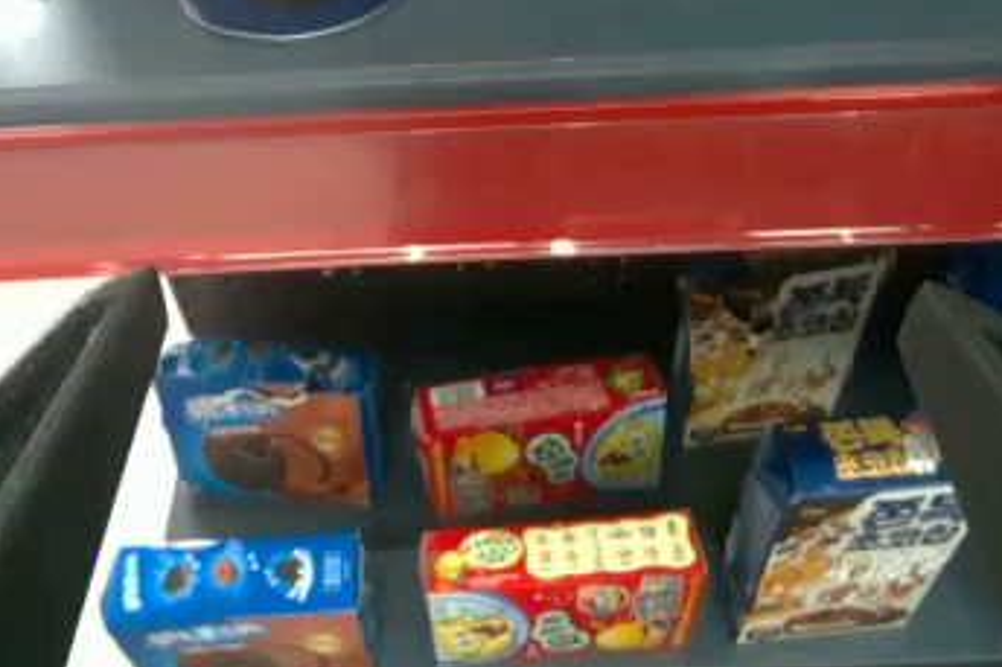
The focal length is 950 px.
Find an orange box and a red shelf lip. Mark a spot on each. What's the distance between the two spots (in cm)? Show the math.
Orange box: at (546, 589), depth ≈ 51.0 cm
Red shelf lip: at (913, 161), depth ≈ 24.8 cm
Difference in the image plane ≈ 18.8 cm
Depth difference = 51.0 - 24.8 = 26.2 cm
Straight-line distance = √(difference in the image plane² + depth difference²) = √(18.8² + 26.2²) = 32.2 cm
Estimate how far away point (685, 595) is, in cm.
52.0
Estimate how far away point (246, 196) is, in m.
0.252
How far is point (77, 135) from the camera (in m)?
0.244
